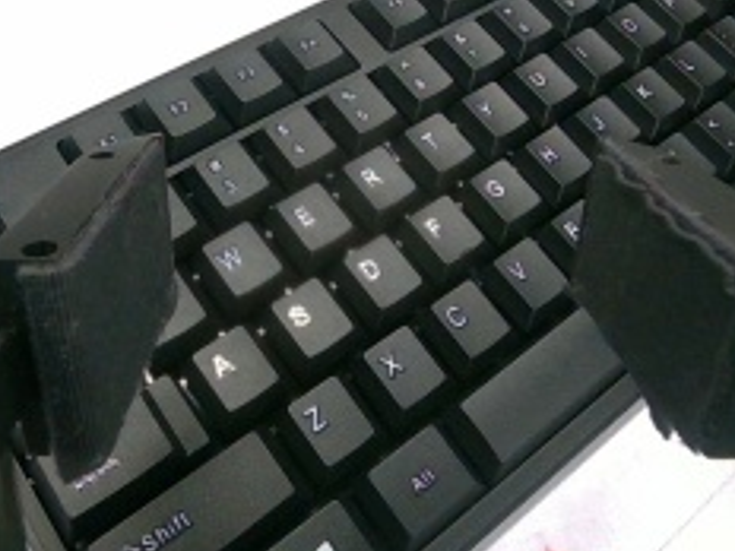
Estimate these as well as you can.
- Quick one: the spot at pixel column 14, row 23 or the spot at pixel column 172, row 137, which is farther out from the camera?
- the spot at pixel column 14, row 23
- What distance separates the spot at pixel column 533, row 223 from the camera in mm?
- about 166 millimeters
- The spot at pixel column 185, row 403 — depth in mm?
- about 132 millimeters
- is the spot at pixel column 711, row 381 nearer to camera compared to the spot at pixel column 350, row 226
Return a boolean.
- true
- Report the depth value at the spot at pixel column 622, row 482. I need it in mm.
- about 160 millimeters
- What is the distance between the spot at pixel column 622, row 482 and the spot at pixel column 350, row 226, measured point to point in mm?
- about 84 millimeters
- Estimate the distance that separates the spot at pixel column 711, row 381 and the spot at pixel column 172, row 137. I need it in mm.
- about 120 millimeters
